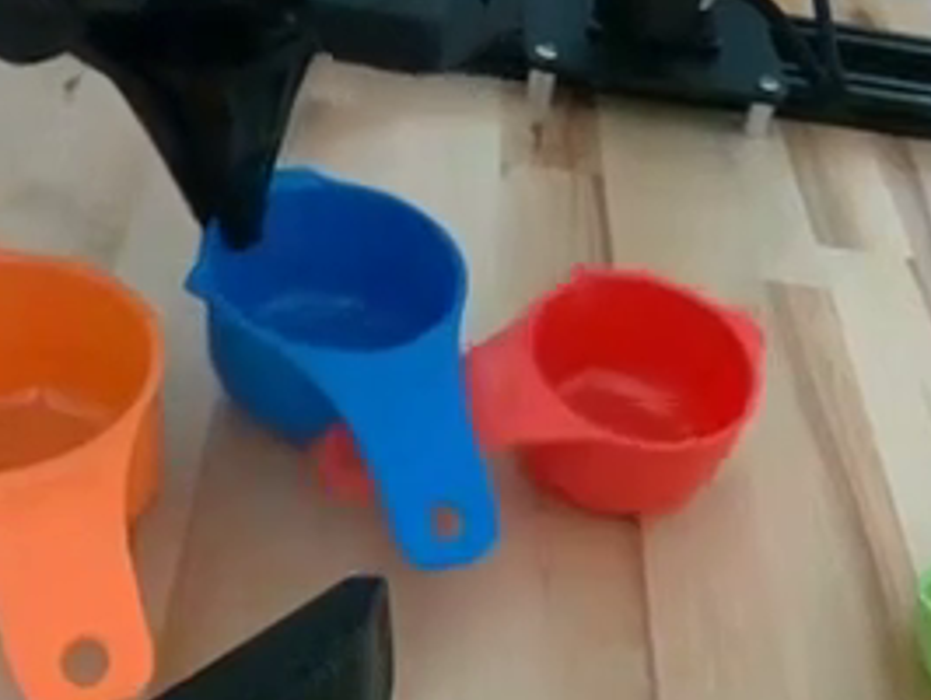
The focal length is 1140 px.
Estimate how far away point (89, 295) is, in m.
0.330
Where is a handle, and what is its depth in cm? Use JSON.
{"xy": [43, 544], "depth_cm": 27.1}
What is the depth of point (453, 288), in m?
0.349
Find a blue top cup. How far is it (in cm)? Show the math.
Position in the image: (330, 306)
Opposite edges: (301, 442), (464, 259)
Apparent size = √((464 - 301)² + (442 - 259)²) = 245 px
True size ≈ 7.6 cm
Depth = focal length · true size / apparent size = 1140 · 7.6 / 245 = 35.4 cm
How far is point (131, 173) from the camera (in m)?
0.445
